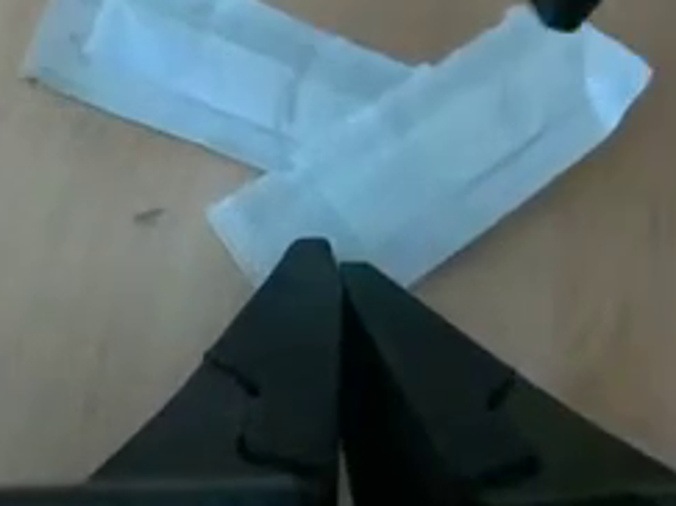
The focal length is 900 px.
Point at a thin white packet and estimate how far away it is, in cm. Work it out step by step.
Position in the image: (443, 157)
Opposite edges: (392, 89), (484, 228)
Apparent span = sqrt((484 - 392)^2 + (228 - 89)^2) = 167 px
Real span: about 2.1 cm
Depth = focal length * real span / apparent span = 900 * 2.1 / 167 = 11.3 cm
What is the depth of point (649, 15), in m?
0.129
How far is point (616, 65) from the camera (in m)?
0.124
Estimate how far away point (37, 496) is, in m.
0.036
